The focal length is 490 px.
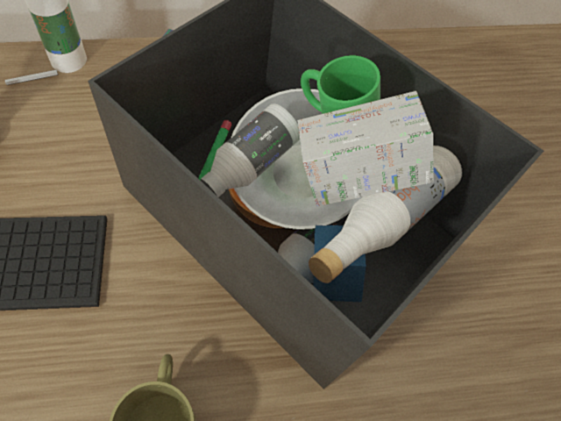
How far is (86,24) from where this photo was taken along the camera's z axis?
1.001 m

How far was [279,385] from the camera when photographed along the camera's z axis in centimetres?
60.1

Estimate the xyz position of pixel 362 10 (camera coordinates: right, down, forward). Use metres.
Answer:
(0.180, -0.439, 1.082)

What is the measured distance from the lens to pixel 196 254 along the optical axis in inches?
25.48

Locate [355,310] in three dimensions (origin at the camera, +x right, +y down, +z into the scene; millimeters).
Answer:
(100, 133, 655)

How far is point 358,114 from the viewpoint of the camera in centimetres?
50.8

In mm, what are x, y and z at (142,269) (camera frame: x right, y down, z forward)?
(-188, 81, 654)

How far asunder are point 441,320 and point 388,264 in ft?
0.328

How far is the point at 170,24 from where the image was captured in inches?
40.64

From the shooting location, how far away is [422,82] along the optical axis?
23.17 inches

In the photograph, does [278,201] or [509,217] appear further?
[509,217]

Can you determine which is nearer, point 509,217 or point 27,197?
point 27,197

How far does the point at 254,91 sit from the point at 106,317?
1.409 feet

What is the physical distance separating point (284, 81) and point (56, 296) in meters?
0.464

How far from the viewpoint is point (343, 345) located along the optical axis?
0.458m

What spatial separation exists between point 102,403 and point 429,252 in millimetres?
479

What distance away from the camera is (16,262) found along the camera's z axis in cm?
62.2

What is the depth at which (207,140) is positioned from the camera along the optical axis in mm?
765

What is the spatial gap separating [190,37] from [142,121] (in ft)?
0.414

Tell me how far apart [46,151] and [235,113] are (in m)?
0.302
